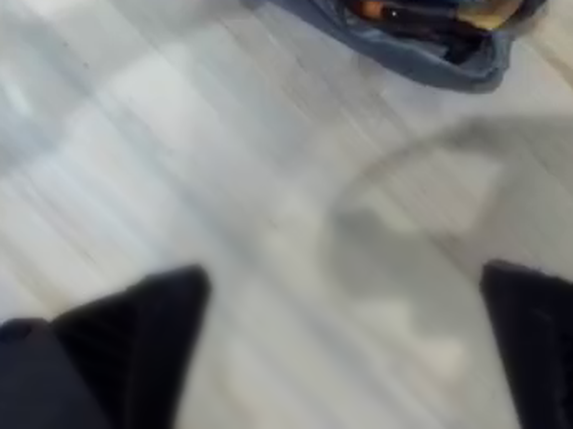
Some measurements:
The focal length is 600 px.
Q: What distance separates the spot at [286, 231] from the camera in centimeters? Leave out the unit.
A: 44.7
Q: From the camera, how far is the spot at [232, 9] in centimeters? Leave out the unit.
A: 43.1
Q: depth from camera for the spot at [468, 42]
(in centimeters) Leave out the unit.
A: 35.7
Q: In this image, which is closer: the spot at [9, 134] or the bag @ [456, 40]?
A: bag @ [456, 40]
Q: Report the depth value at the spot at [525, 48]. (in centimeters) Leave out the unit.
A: 38.3
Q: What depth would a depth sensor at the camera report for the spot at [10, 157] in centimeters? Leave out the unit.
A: 49.6
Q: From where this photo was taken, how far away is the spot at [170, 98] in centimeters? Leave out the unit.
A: 45.4
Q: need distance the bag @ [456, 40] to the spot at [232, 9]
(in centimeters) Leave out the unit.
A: 16.2
